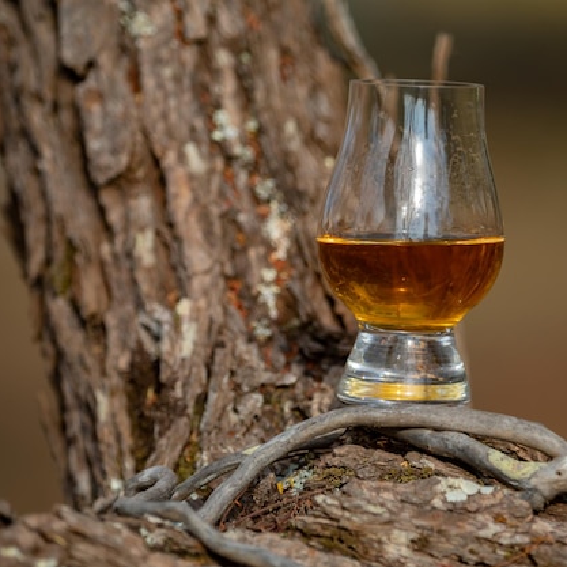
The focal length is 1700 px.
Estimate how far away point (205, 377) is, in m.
0.70
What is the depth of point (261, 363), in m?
0.71
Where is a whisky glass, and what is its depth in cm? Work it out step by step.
Location: (409, 237)
Endpoints: (404, 400), (418, 82)
Apparent span = √((418 − 404)² + (400 − 82)²) = 318 px
Actual span ≈ 11.4 cm
Depth = focal length × actual span ÷ apparent span = 1700 × 11.4 ÷ 318 = 60.9 cm
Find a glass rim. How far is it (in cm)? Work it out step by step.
Location: (416, 83)
Endpoints: (350, 82), (483, 86)
Apparent span = √((483 − 350)² + (86 − 82)²) = 133 px
Actual span ≈ 4.7 cm
Depth = focal length × actual span ÷ apparent span = 1700 × 4.7 ÷ 133 = 60.1 cm
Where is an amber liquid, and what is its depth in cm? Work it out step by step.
Location: (411, 279)
Endpoints: (327, 279), (495, 278)
Apparent span = √((495 − 327)² + (279 − 278)²) = 168 px
Actual span ≈ 6.0 cm
Depth = focal length × actual span ÷ apparent span = 1700 × 6.0 ÷ 168 = 60.7 cm
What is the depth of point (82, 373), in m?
0.74
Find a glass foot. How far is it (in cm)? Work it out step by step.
Location: (404, 369)
Endpoints: (344, 369), (464, 370)
Apparent span = √((464 − 344)² + (370 − 369)²) = 120 px
Actual span ≈ 4.3 cm
Depth = focal length × actual span ÷ apparent span = 1700 × 4.3 ÷ 120 = 60.9 cm
